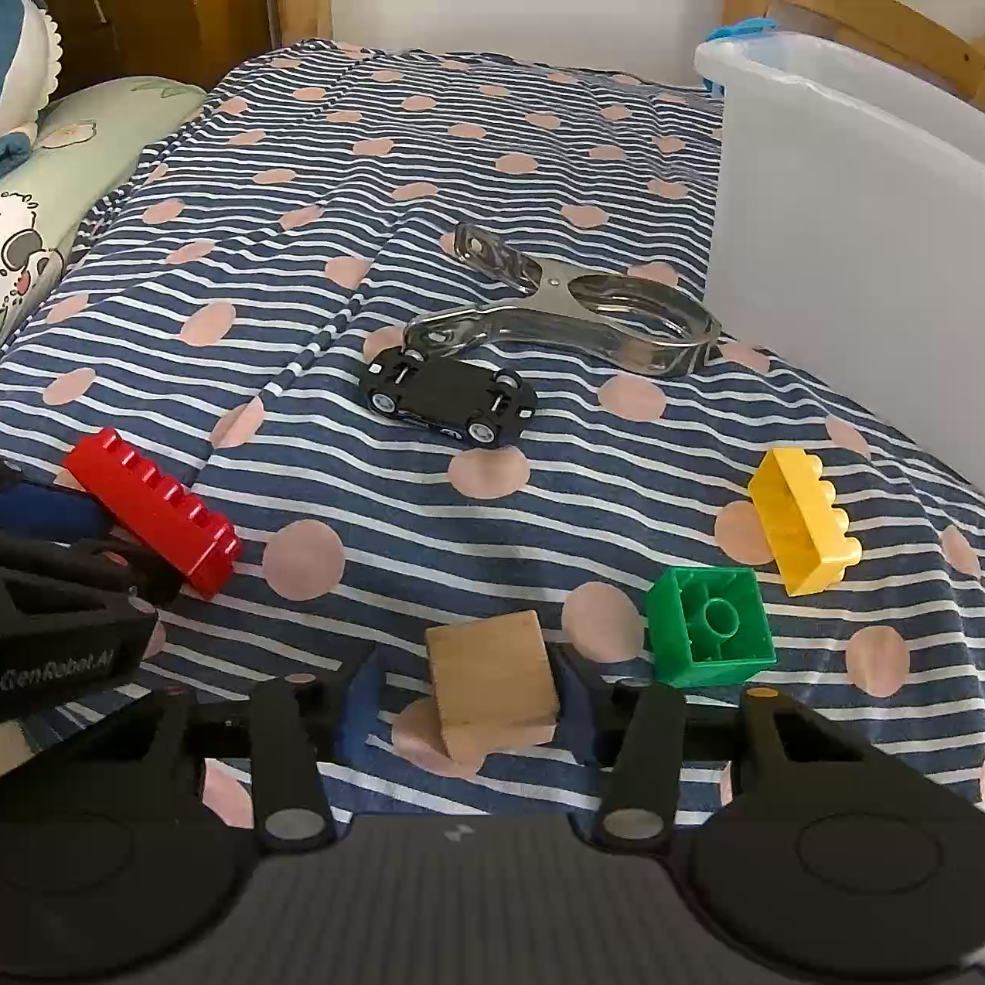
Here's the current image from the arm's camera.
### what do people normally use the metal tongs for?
They're used to grip and pick up things, usually food.

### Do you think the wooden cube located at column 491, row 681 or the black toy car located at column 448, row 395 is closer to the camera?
The wooden cube

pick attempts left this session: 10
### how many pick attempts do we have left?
There are 10 pick attempts left this session.

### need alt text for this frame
A gripper at a wooden block on a striped, dotted bed cover with toys and metal tongs around it.

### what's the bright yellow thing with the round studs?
a toy building block

